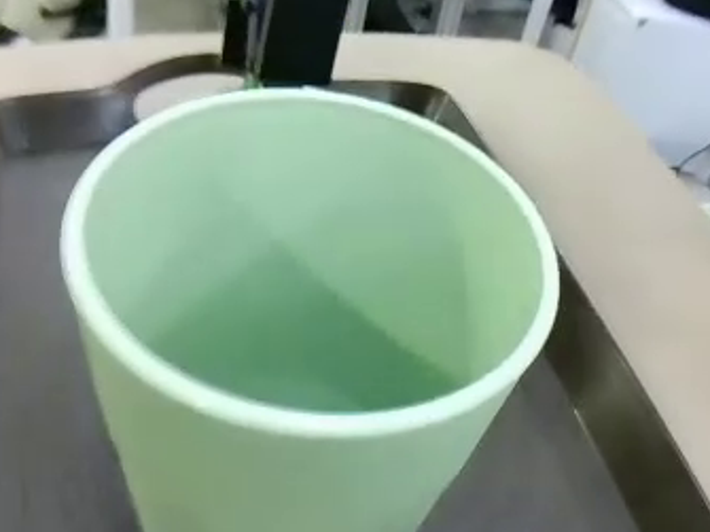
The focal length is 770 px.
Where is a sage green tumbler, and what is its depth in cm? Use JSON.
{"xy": [314, 285], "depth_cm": 19.7}
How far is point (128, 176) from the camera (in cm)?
14.4
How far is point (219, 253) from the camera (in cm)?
18.1
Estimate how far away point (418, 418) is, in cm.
11.1
